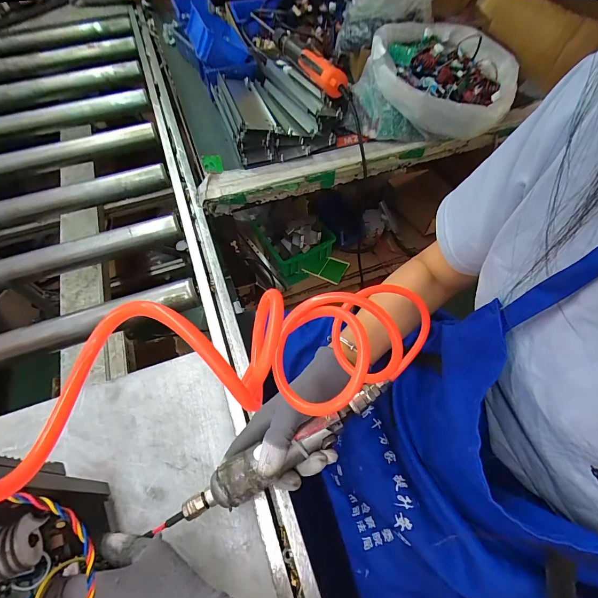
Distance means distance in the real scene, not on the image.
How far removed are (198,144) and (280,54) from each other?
266mm

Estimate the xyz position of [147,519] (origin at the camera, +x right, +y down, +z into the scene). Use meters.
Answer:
(-0.161, 0.234, 0.349)

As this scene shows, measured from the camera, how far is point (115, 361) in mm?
689

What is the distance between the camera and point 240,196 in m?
0.580

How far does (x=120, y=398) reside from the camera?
1.359 ft

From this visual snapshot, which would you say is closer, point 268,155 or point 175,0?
point 268,155

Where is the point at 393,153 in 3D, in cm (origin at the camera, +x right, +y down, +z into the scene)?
(18.2, -27.9, 63.3)

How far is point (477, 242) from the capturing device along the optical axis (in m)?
0.317

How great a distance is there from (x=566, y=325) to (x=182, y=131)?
73.0 cm

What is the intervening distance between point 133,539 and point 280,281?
2.217ft

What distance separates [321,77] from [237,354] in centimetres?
51.0

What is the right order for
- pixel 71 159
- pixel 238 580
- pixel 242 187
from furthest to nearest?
pixel 71 159, pixel 242 187, pixel 238 580

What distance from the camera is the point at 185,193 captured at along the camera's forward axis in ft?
1.995

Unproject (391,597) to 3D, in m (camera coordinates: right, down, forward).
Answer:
(0.114, 0.366, 0.402)

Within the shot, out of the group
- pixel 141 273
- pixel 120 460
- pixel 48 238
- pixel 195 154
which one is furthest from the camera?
pixel 141 273

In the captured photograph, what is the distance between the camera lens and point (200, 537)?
342mm

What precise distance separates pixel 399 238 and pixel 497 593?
81.8cm

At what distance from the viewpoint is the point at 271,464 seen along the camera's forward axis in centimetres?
29.4

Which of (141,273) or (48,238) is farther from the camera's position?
(141,273)

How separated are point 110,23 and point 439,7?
42.97 inches

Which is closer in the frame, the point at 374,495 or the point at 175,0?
the point at 374,495

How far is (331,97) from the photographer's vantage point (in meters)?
0.607

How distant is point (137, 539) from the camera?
0.977 ft
